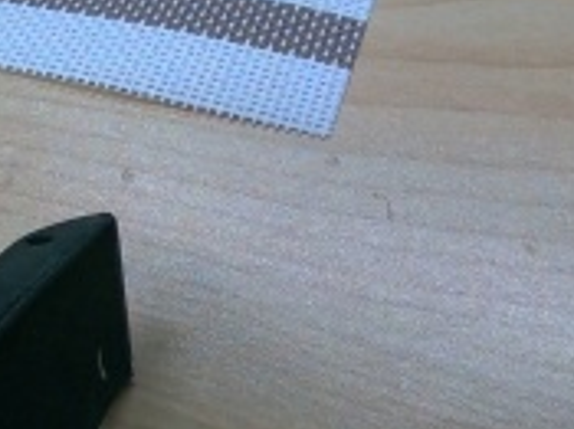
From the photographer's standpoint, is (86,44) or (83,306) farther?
(86,44)

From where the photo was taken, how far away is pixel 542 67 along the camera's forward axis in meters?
0.122

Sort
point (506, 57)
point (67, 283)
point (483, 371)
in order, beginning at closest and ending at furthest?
1. point (67, 283)
2. point (483, 371)
3. point (506, 57)

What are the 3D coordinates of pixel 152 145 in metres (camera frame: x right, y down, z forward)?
(-0.022, -0.012, 0.122)

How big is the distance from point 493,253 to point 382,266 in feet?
0.057

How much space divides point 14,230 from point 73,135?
1.9 cm

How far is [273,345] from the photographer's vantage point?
0.104 m

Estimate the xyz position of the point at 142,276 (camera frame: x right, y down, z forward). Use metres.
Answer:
(-0.022, 0.009, 0.111)

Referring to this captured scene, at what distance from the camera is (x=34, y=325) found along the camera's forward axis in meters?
0.070

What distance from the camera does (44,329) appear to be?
0.236ft

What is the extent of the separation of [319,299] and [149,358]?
0.085 ft

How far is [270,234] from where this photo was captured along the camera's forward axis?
0.368 ft

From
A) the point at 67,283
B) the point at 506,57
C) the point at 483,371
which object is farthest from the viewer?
the point at 506,57

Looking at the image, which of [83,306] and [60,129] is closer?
[83,306]

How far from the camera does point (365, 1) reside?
0.132 metres

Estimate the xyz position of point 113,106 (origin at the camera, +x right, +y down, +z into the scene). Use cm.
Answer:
(-3.0, -1.9, 12.6)

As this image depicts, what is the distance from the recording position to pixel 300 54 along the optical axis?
0.127m

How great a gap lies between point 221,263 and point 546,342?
0.050 meters

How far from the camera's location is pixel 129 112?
12.5 centimetres

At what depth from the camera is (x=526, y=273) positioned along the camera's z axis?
10.5 cm

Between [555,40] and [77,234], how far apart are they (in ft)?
0.295

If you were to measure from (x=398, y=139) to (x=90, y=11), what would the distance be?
0.207 ft

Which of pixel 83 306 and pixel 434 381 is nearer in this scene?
pixel 83 306
